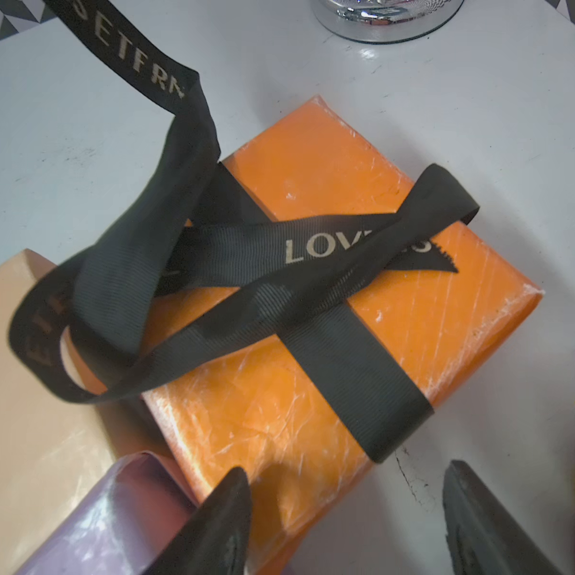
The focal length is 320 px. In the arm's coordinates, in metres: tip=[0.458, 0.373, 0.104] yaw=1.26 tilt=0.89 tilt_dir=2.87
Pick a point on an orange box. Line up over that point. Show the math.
Orange box: pixel (281, 414)
Spot straight below the gripper: (319, 477)
Offset right in the image ≈ -0.012 m
Offset up in the image ≈ 0.017 m
Image right, in the arm's axes = (cos(yaw), sin(yaw)) = (cos(1.26), sin(1.26)) = (0.306, 0.952)
Image up, in the arm's axes = (-sin(yaw), cos(yaw)) = (-0.952, 0.306)
Move = offset right * image right + offset up * image up = -0.012 * (0.306, 0.952) + 0.017 * (-0.952, 0.306) = (-0.020, -0.006) m
Target = tip + move = (0.458, 0.373) + (-0.020, -0.006) = (0.438, 0.367) m
Length of the move = sqrt((-0.020)^2 + (-0.006)^2) = 0.021 m
Lined up already (within 0.02 m)? 0.021 >= 0.02, so no
